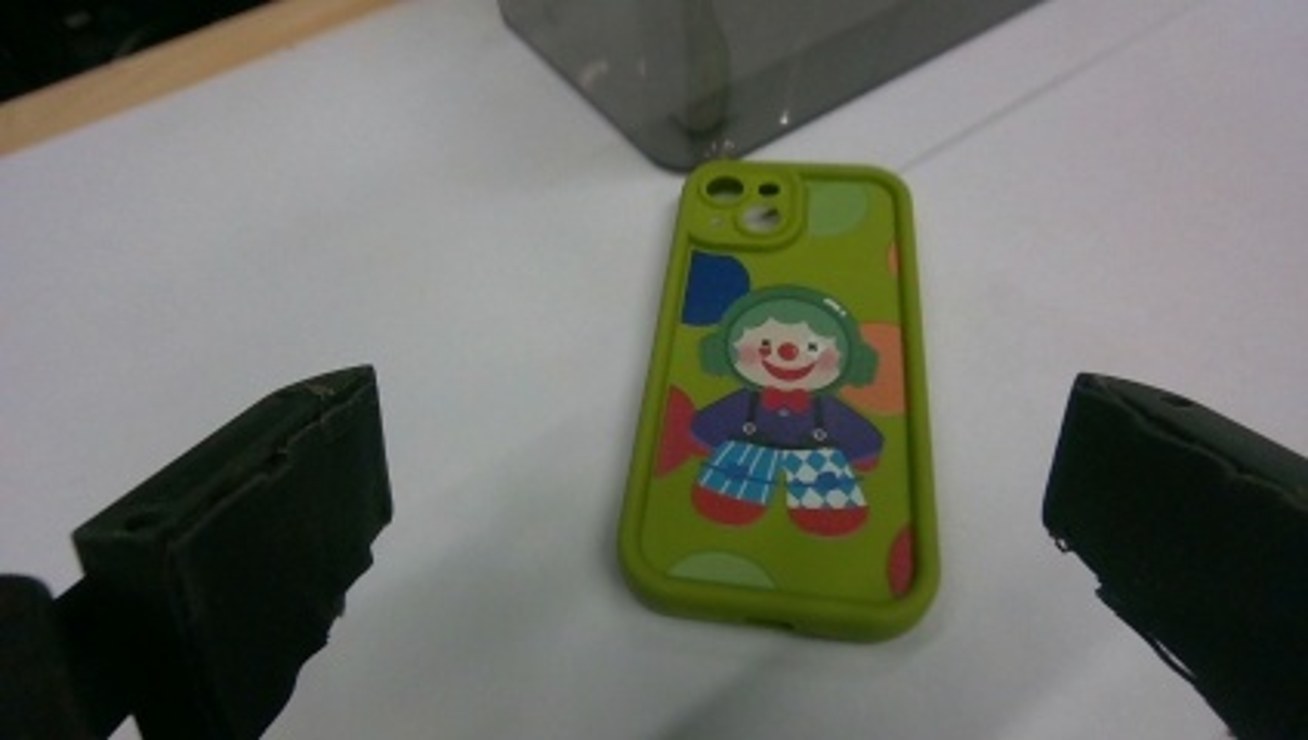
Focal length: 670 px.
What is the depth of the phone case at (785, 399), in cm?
17.7
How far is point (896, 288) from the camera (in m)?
0.198
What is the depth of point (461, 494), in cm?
18.7
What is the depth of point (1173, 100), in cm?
24.9
